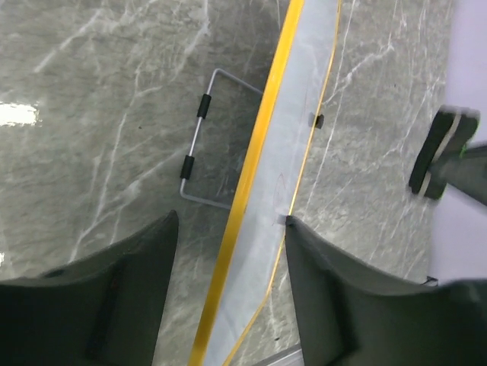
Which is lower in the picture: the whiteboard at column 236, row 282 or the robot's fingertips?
The whiteboard at column 236, row 282.
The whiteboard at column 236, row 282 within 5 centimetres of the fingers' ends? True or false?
True.
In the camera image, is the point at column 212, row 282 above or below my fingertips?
Below.
